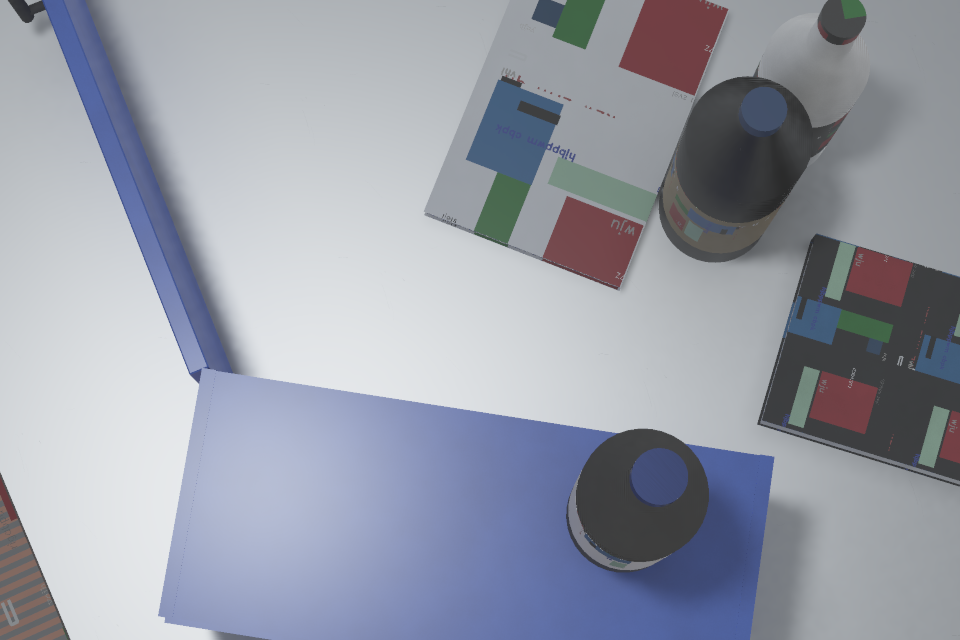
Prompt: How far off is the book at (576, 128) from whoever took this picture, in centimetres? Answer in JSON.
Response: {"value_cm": 171}

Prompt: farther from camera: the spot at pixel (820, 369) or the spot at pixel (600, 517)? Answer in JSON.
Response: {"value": "spot at pixel (820, 369)"}

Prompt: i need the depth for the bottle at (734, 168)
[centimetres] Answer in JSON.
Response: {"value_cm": 145}

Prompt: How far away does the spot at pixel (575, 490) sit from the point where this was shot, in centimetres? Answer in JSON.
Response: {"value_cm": 129}

